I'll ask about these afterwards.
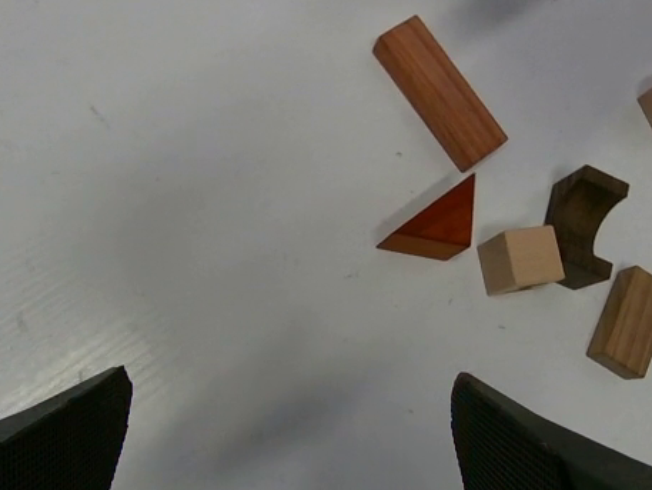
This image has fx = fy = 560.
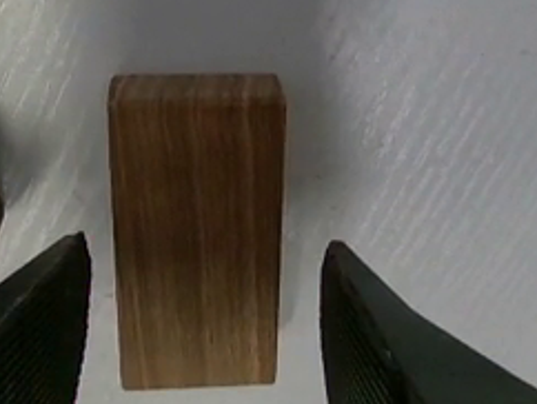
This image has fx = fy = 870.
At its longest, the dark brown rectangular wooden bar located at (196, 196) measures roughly 5.5 cm.
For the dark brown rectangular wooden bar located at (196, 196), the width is 2.8 cm.
